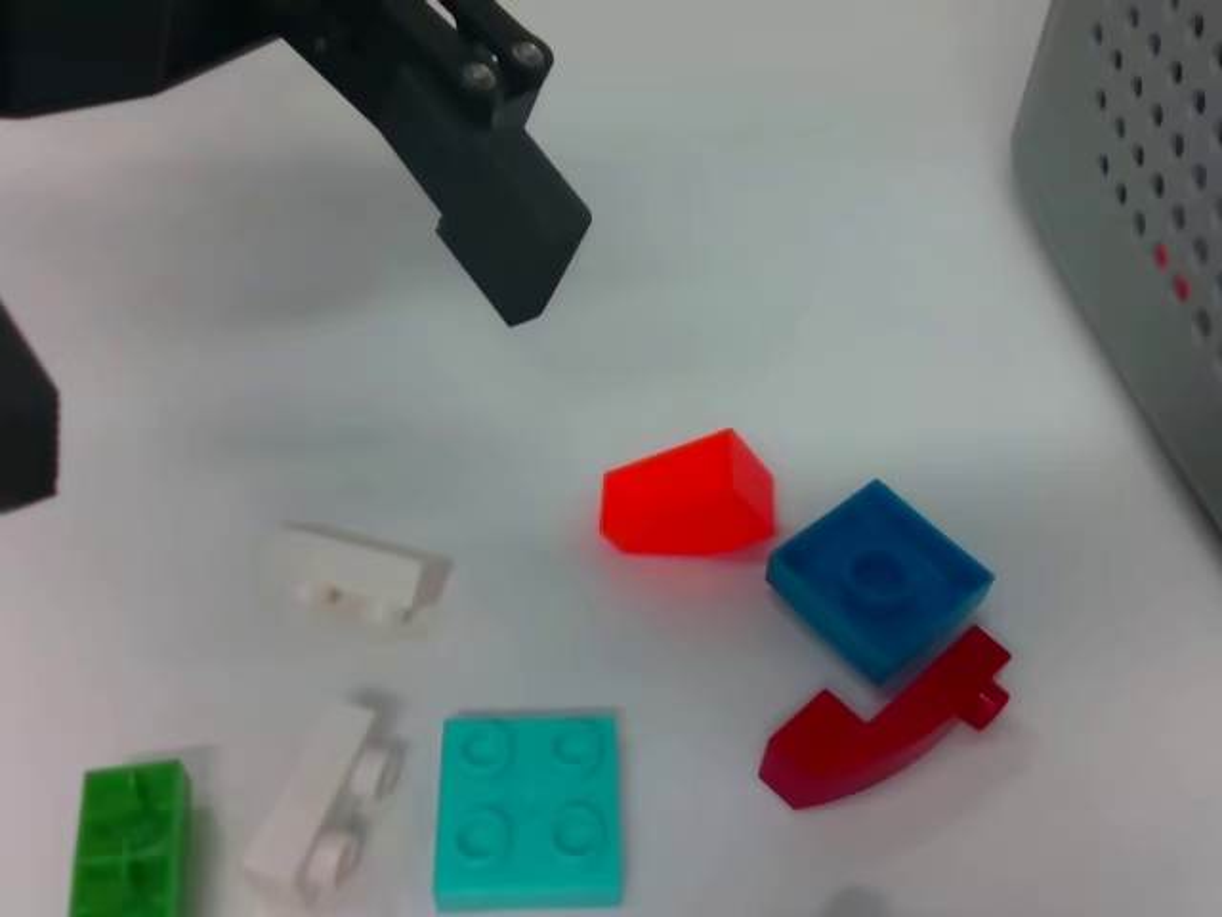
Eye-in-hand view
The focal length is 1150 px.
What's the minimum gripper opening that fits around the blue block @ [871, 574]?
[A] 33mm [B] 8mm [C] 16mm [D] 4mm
[A] 33mm
